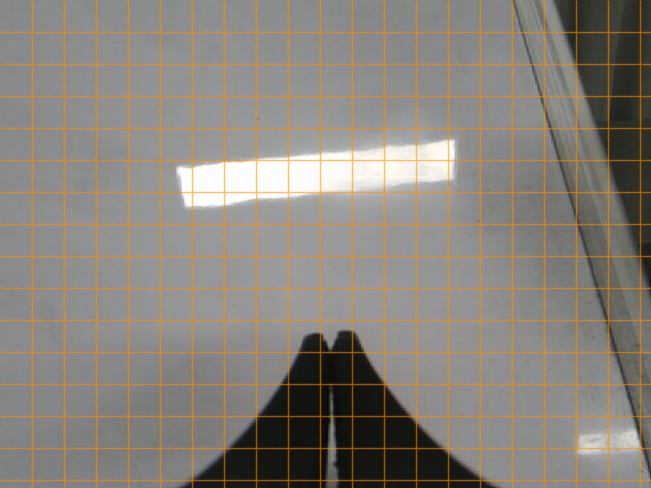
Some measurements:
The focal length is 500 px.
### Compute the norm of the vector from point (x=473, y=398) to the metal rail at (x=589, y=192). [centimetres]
about 10.0 cm

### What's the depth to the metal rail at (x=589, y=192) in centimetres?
about 21.0 cm

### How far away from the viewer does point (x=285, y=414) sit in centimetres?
about 7.9 cm

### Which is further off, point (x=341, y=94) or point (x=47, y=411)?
point (x=341, y=94)

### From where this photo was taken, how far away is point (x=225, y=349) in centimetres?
about 18.4 cm

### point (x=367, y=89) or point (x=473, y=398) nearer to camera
point (x=473, y=398)

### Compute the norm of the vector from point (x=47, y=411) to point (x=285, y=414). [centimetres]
about 13.5 cm

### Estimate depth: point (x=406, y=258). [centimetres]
about 19.9 cm

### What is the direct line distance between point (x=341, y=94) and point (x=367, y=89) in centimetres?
about 1.2 cm

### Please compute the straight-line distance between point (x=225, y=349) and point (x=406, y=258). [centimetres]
about 7.8 cm

